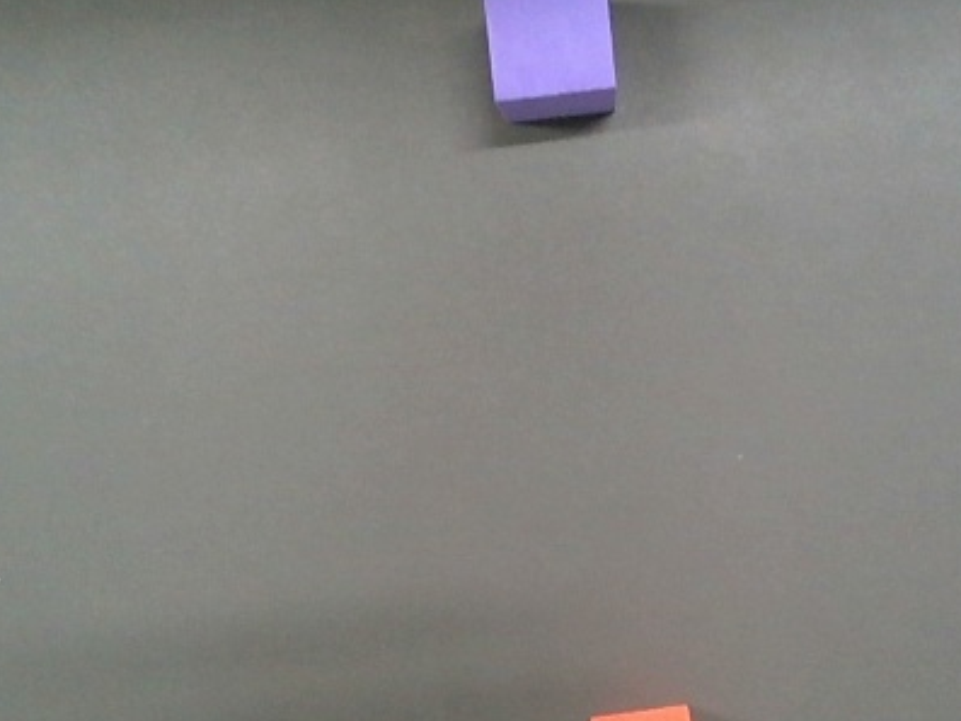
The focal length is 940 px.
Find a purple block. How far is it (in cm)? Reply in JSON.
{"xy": [550, 18], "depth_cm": 47.0}
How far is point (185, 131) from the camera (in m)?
0.539
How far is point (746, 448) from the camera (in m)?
0.555
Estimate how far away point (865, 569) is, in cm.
56.3
